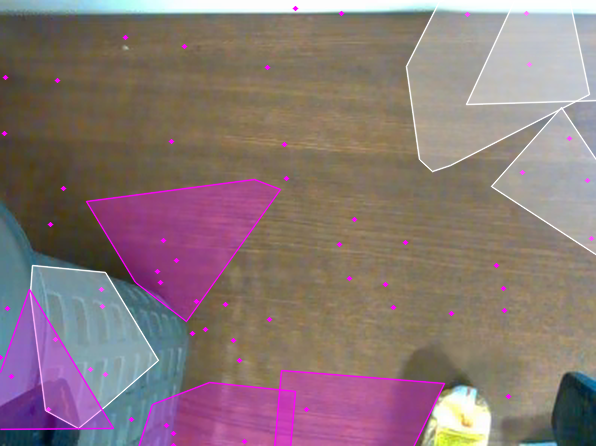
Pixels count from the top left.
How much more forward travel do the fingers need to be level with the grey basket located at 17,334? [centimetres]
8.9 centimeters
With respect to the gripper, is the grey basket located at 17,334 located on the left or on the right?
left
